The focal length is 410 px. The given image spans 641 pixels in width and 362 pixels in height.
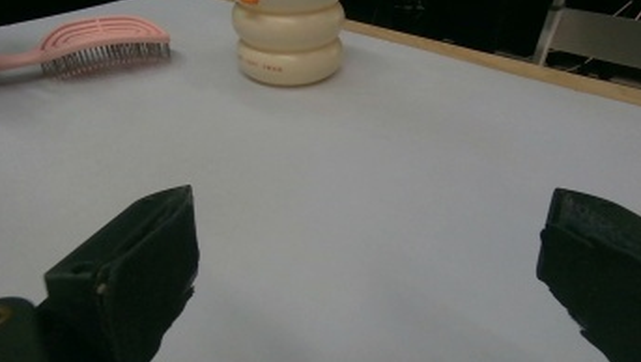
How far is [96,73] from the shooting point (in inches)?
15.62

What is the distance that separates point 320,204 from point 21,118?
0.854 feet

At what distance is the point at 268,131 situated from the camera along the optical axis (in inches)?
12.35

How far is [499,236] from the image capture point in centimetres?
22.6

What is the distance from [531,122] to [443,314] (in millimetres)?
212

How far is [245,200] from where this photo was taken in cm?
24.9

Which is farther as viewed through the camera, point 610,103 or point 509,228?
point 610,103

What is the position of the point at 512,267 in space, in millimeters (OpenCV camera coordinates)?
(100, 45, 208)

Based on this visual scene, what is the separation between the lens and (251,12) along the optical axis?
13.36 inches

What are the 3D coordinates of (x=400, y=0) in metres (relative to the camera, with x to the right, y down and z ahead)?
(0.337, -0.756, 1.701)

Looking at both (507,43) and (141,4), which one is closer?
(141,4)

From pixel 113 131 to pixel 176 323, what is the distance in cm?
19.0

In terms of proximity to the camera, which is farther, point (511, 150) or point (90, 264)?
point (511, 150)

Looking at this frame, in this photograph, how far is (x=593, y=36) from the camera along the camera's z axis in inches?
57.13

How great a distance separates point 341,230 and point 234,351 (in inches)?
3.43

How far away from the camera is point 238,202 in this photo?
0.248m

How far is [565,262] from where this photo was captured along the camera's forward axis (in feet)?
0.262

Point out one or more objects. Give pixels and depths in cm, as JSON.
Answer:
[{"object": "container", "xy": [290, 19], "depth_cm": 33.4}]
